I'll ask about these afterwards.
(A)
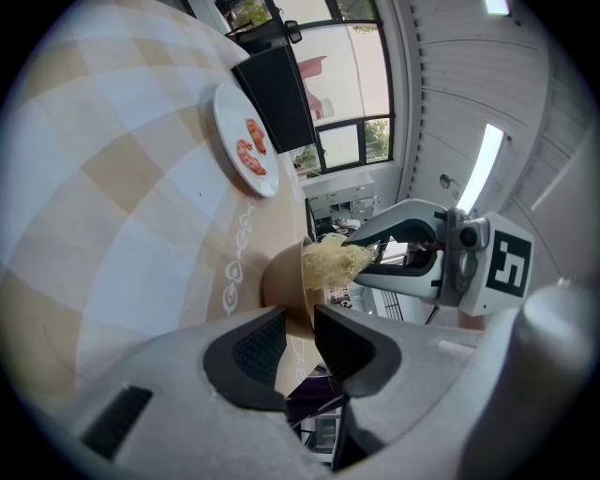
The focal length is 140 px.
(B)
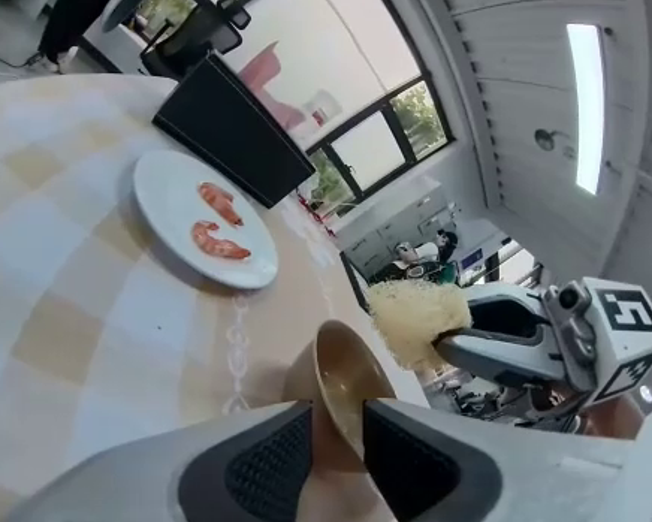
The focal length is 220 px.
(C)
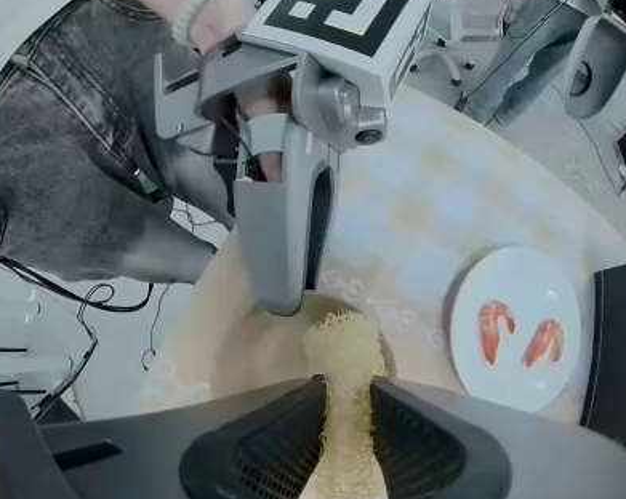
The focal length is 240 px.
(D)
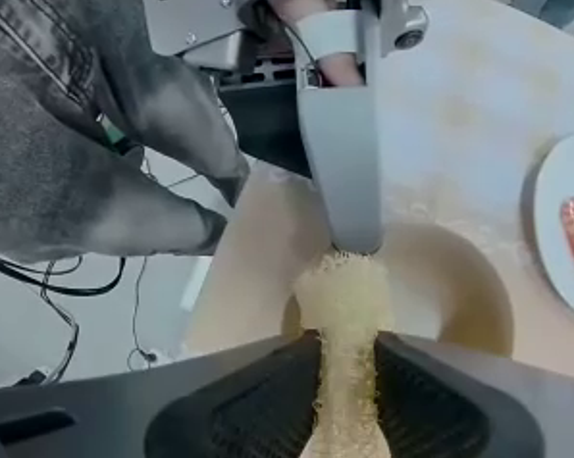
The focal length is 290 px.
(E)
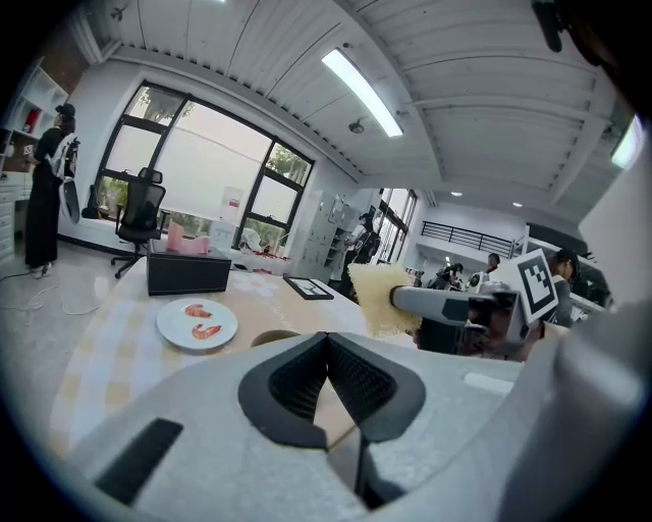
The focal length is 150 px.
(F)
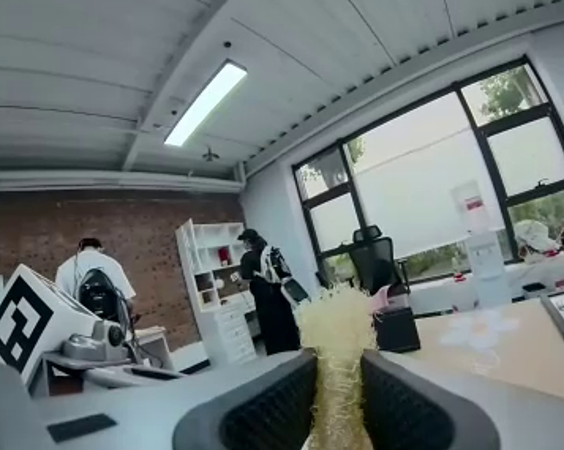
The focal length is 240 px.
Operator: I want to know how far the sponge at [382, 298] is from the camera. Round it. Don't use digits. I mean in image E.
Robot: Sixteen centimetres
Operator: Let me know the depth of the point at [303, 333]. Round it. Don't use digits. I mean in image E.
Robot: Thirty-five centimetres
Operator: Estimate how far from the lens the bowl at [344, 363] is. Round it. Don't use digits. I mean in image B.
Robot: Nineteen centimetres
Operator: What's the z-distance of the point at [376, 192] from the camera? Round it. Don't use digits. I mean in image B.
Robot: Three hundred ten centimetres
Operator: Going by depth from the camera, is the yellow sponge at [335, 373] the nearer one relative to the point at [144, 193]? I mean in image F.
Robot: Yes
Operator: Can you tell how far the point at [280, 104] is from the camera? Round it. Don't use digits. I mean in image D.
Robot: Fifteen centimetres
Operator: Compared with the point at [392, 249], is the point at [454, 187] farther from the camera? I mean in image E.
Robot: No
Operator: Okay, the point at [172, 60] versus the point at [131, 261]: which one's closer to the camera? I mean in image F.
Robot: The point at [172, 60]
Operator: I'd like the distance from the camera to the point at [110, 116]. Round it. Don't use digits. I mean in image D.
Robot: Thirty-one centimetres
